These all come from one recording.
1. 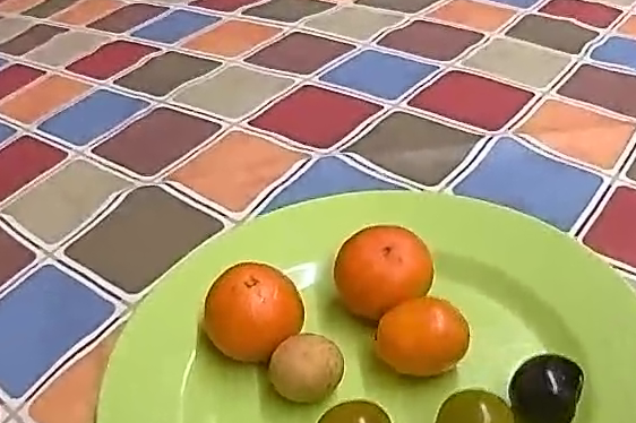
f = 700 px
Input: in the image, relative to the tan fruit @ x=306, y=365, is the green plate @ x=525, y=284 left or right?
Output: right
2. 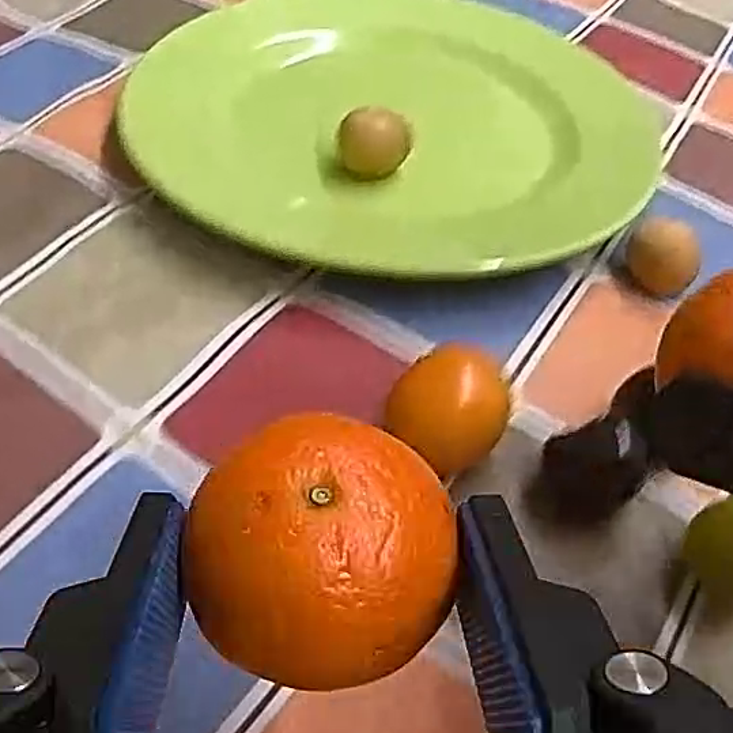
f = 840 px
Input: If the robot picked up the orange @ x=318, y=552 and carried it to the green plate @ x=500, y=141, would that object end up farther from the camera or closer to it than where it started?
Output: farther
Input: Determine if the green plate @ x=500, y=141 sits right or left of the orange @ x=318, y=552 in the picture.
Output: right
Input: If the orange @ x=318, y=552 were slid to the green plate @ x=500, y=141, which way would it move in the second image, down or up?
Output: up
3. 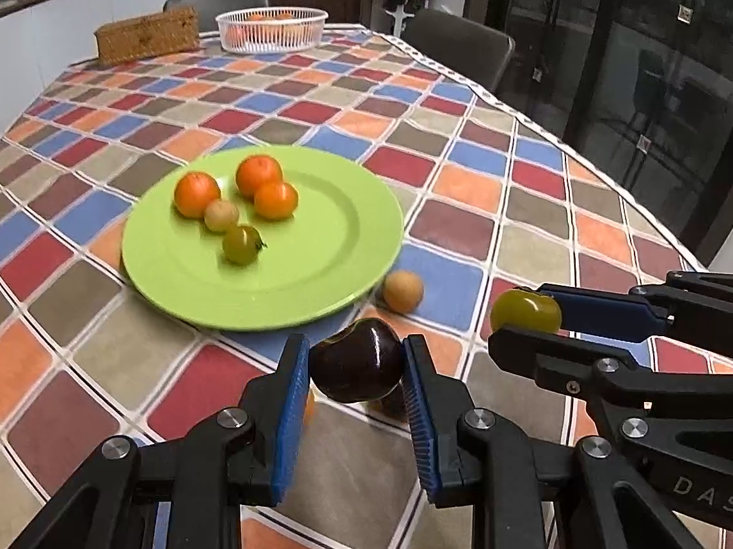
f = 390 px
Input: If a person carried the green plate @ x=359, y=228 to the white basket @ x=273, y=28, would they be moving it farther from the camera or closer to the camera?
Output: farther
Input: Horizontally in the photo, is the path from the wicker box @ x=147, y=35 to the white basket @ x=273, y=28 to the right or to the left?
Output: right
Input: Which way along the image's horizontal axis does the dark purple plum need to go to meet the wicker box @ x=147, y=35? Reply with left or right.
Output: left
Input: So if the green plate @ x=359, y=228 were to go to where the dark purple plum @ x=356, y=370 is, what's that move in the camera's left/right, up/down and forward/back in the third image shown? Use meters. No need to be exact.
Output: left by 0.00, then down by 0.05, then back by 0.18
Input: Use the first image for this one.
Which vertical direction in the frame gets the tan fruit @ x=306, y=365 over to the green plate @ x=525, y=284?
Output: up
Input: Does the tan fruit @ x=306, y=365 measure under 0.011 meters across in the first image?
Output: nope
